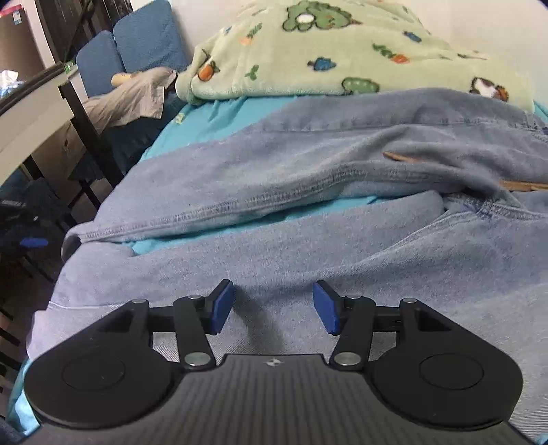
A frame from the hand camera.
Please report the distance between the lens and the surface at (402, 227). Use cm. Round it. Roughly 19 cm.
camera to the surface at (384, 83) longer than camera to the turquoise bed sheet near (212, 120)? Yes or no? No.
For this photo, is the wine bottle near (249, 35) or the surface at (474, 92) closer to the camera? Not in this picture.
